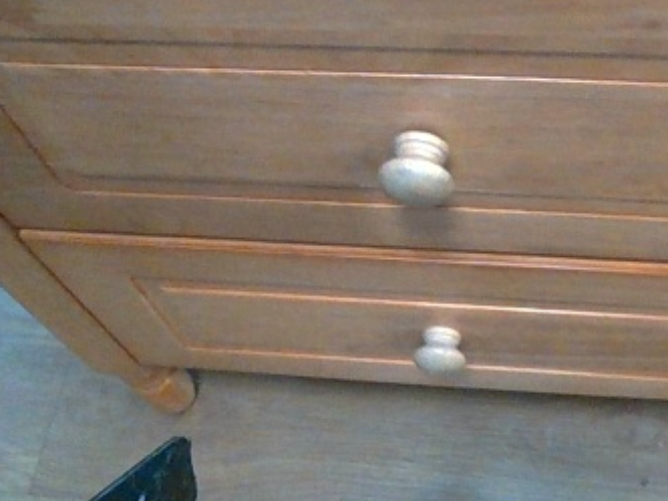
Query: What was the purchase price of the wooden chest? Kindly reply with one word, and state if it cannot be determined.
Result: Indeterminable
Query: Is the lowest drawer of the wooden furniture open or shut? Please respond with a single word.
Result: Shut
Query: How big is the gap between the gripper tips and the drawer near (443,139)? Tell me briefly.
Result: It's 7.0 inches.
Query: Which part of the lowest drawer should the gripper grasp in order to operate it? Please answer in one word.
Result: Knob
